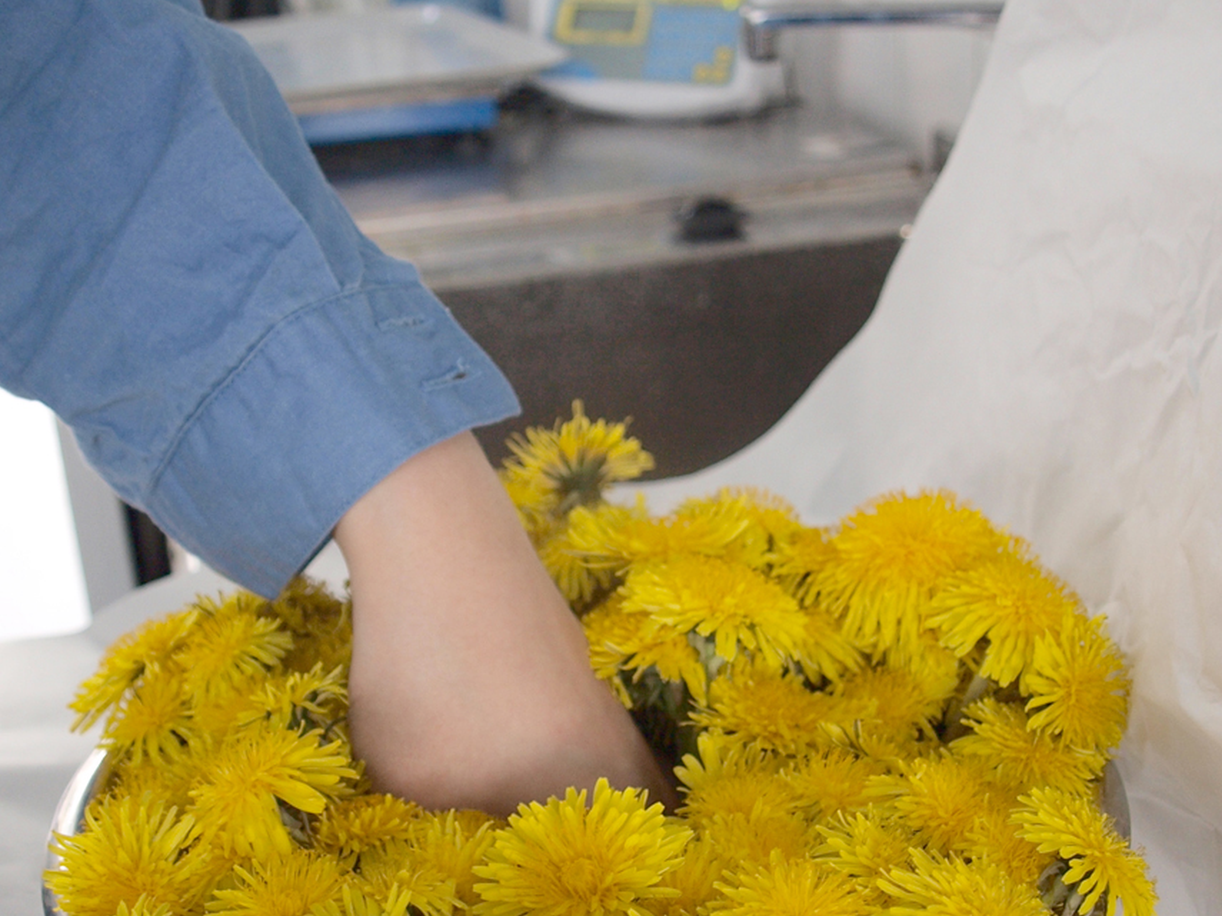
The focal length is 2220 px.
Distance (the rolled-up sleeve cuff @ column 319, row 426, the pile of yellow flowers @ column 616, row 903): 0.152m
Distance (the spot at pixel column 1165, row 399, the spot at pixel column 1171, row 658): 0.078m
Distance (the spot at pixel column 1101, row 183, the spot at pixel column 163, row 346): 0.291m
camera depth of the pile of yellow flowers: 0.553m
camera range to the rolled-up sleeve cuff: 0.600m
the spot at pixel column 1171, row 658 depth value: 0.632m
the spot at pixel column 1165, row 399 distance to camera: 0.654m
